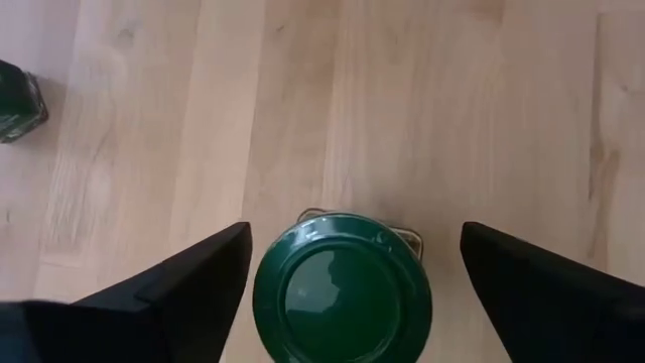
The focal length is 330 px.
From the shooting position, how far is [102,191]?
21.3 centimetres

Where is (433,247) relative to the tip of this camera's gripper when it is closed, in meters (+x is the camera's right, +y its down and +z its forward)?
(0.049, 0.015, 0.067)

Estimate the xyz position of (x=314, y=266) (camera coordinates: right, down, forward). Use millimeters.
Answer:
(-2, 20, 80)

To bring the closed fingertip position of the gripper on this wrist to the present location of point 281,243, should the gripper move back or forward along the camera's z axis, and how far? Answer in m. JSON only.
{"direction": "back", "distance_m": 0.027}

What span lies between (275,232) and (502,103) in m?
0.15

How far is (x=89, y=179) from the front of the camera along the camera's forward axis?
21.6 centimetres

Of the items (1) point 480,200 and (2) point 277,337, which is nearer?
(2) point 277,337

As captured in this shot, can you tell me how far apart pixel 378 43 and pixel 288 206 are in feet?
0.36

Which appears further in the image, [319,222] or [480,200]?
[480,200]

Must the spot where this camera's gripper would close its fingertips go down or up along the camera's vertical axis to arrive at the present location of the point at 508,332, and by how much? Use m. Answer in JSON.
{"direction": "down", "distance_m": 0.019}

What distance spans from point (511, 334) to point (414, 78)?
0.472ft

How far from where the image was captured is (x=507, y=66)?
0.18 metres

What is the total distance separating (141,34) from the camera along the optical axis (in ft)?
0.72

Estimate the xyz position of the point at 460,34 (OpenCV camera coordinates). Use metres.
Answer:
(0.077, -0.086, 0.185)

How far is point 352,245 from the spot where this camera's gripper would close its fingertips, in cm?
3.1

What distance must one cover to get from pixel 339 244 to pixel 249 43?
171 mm

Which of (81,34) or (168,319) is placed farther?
(81,34)

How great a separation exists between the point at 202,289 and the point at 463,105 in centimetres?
16.4

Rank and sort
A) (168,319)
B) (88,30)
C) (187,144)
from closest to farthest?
1. (168,319)
2. (187,144)
3. (88,30)

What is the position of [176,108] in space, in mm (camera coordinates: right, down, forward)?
(-96, -49, 210)

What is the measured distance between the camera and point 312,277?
8.0 cm

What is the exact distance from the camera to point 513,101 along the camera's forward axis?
17.7cm

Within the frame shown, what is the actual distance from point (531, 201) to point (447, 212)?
4.3cm

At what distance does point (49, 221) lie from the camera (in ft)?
0.71

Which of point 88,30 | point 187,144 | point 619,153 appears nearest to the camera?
point 619,153

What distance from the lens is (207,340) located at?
0.08m

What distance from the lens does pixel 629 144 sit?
16.5 cm
